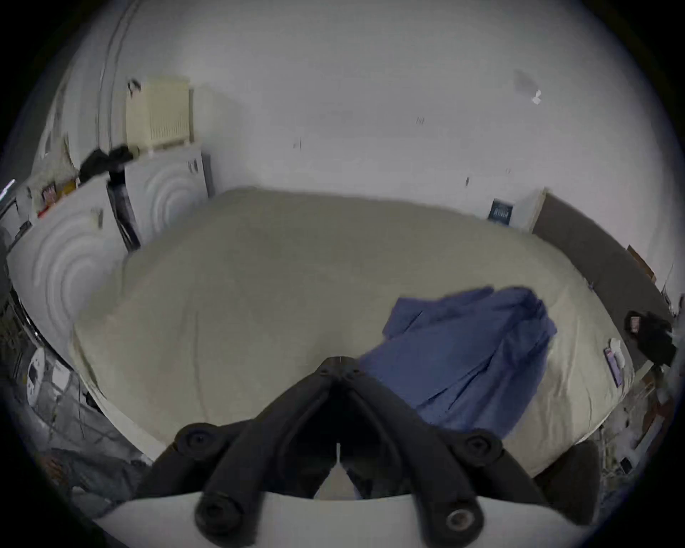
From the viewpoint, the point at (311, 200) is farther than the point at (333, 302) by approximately 50.6 centimetres.
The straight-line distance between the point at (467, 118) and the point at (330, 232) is 99.7 centimetres.
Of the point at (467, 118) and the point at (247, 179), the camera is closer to the point at (467, 118).
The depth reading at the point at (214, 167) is 103.9 centimetres.
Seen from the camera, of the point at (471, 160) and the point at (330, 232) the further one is the point at (471, 160).
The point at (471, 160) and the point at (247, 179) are 132.8 centimetres apart.
